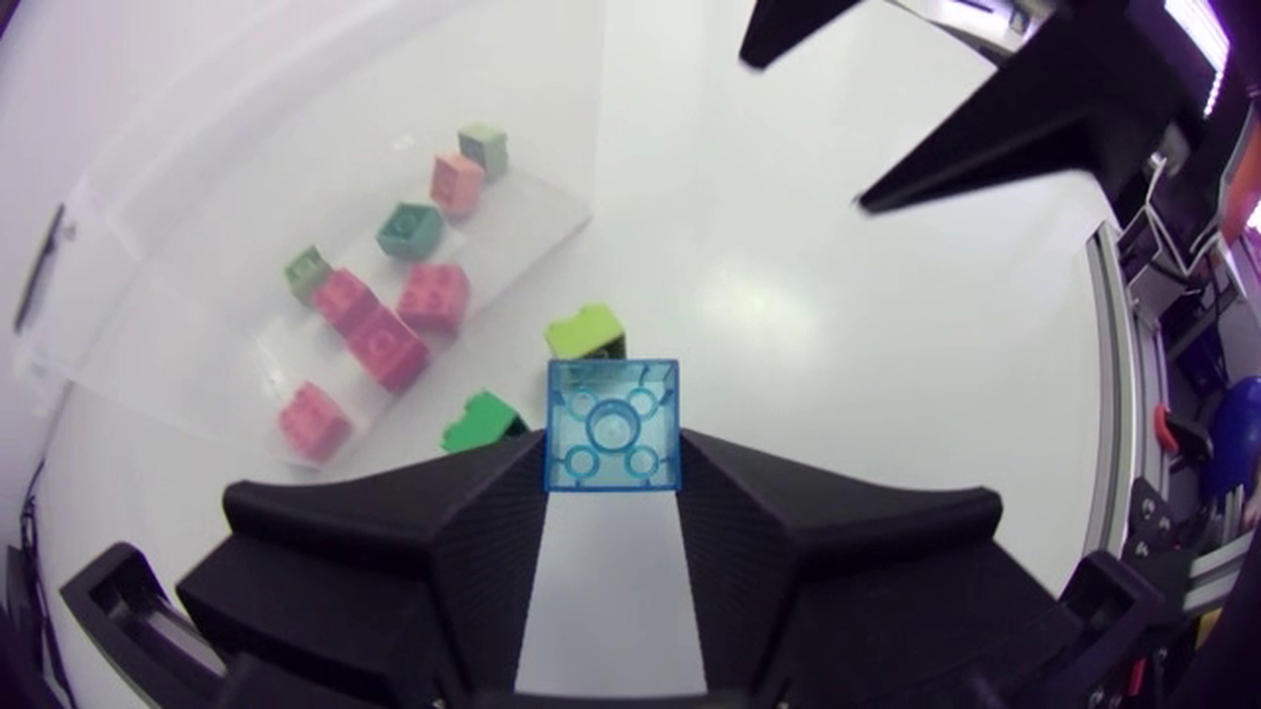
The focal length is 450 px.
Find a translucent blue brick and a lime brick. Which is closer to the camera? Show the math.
Translucent blue brick: pixel (613, 426), depth ~ 10.4 cm
Lime brick: pixel (588, 329), depth ~ 19.6 cm
Comparison: 10.4 < 19.6
Closer to the camera: translucent blue brick
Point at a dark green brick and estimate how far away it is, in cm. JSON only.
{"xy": [479, 418], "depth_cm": 17.7}
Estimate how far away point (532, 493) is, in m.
0.088
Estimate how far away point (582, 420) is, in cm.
10.5
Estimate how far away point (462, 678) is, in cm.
4.4
